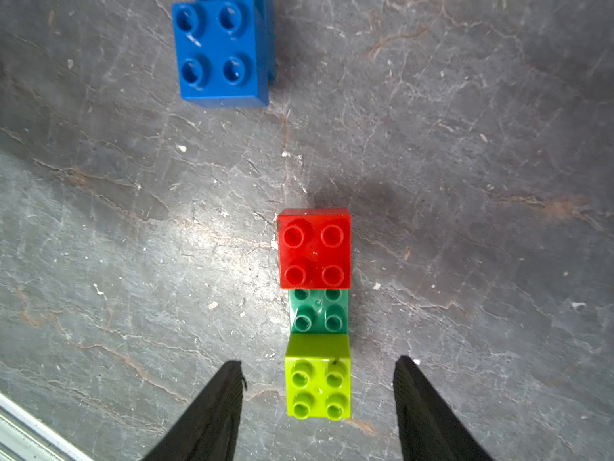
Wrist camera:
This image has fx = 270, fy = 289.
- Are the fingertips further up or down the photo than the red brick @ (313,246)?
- down
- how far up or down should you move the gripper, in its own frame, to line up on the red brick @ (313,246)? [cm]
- 3.2 centimetres up
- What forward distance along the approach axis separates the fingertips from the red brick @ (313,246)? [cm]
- approximately 3.6 centimetres
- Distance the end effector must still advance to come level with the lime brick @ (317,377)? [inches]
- approximately 0.9 inches
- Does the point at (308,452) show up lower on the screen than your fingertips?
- yes
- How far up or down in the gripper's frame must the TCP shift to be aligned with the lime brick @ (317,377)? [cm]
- 2.8 centimetres down
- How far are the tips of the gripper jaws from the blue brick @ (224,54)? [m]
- approximately 0.118 metres
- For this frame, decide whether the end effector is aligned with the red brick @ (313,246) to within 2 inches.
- yes
